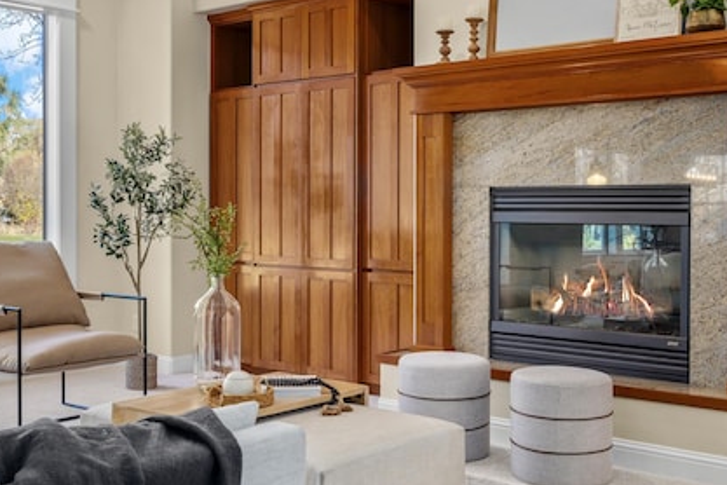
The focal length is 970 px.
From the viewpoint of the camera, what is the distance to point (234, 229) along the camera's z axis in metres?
6.50

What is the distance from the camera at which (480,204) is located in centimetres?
497

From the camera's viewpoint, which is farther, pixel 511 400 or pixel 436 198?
pixel 436 198

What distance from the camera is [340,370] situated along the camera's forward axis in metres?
5.86

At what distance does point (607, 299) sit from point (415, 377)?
40.1 inches

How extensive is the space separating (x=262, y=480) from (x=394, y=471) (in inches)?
44.7

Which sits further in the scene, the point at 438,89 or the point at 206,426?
the point at 438,89

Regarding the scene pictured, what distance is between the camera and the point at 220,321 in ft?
12.6

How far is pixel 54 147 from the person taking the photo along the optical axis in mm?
6482

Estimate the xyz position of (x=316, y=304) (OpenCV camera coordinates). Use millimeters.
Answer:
(-291, 381, 5987)

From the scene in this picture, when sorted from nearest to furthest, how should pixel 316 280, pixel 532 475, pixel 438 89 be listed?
pixel 532 475
pixel 438 89
pixel 316 280

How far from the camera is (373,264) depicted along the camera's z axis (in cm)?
570

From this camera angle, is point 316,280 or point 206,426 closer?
point 206,426

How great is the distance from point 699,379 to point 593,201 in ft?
3.04

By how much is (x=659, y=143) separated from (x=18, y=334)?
3065mm

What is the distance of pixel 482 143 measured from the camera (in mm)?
4941

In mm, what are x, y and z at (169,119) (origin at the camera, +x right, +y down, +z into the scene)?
(-1302, -827, 6450)

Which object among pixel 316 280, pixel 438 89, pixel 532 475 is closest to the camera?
pixel 532 475

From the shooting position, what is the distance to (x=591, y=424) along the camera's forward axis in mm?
3946

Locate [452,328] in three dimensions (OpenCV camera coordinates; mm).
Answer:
(464, 449, 5070)

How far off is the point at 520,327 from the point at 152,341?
2893 millimetres

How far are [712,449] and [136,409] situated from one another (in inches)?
92.8

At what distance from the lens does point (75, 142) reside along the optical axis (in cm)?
653
